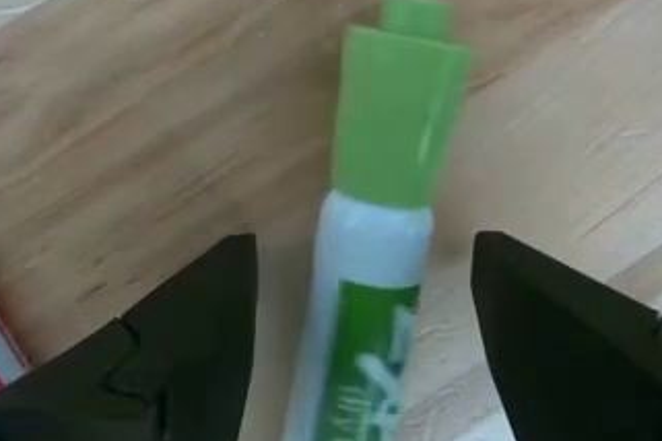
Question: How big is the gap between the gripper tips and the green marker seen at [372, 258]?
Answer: 27 millimetres

